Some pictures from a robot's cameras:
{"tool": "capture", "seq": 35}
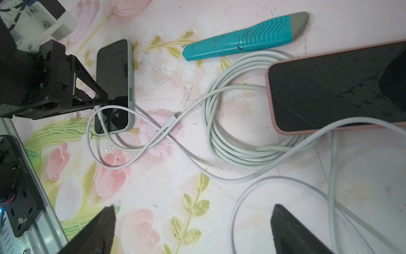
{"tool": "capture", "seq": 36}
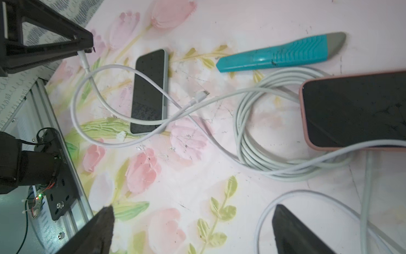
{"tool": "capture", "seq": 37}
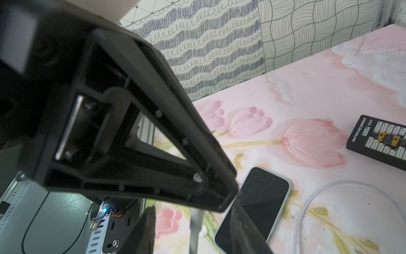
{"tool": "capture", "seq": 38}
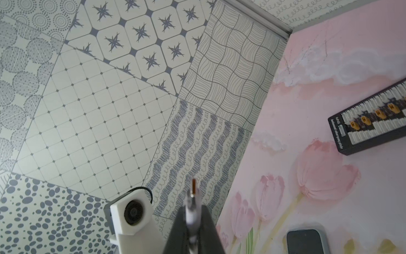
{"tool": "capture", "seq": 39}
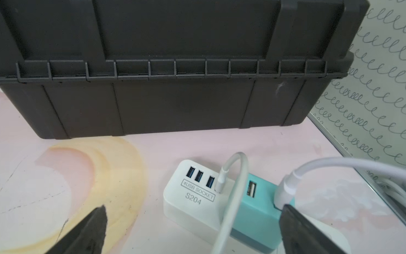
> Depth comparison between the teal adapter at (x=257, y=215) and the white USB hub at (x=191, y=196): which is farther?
the white USB hub
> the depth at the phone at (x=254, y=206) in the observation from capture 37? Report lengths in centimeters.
roughly 32.9 cm
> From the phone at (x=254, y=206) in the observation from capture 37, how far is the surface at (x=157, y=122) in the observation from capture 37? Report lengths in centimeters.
roughly 30.8 cm
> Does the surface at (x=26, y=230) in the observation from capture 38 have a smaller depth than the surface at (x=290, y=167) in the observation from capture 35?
nope
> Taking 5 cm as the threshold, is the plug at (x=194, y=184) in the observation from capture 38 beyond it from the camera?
yep
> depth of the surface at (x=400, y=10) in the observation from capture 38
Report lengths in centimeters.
roughly 32.5 cm
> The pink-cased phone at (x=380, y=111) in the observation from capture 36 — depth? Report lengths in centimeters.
roughly 20.0 cm
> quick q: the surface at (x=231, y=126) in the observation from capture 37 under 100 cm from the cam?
yep
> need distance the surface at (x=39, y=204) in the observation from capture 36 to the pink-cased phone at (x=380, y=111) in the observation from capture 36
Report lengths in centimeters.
roughly 59.4 cm
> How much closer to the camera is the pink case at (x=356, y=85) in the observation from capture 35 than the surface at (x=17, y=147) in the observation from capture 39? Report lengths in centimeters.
3.0 cm
